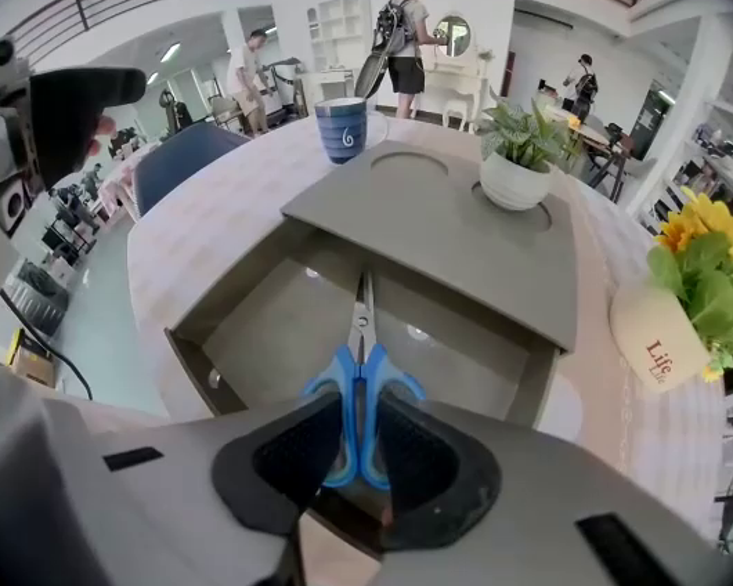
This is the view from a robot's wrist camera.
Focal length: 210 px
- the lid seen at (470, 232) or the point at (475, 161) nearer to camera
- The lid seen at (470, 232), I think.
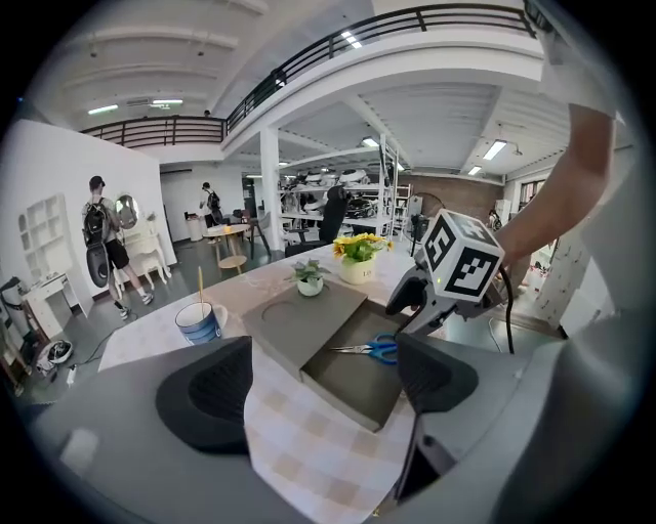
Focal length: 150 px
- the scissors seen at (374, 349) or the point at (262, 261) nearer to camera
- The scissors seen at (374, 349), I think.
